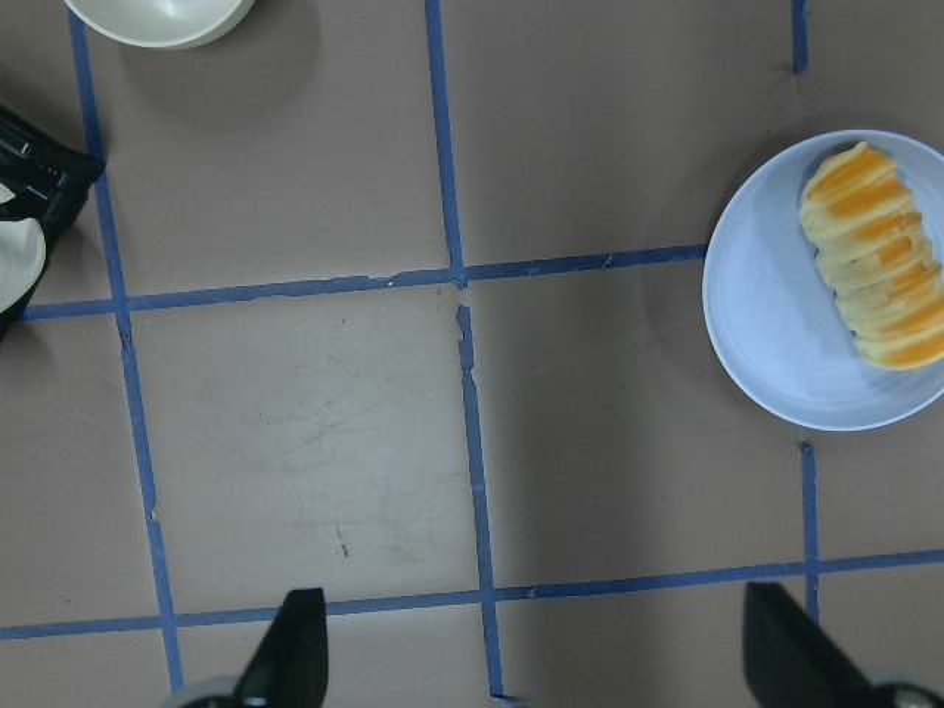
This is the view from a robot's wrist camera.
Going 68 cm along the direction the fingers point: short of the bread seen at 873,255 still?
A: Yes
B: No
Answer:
B: No
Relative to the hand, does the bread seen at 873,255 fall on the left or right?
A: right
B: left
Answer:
A: right
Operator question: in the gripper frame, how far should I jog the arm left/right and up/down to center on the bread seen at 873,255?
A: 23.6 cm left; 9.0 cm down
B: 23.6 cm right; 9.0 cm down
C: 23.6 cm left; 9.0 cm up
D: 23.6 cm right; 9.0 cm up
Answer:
D: 23.6 cm right; 9.0 cm up
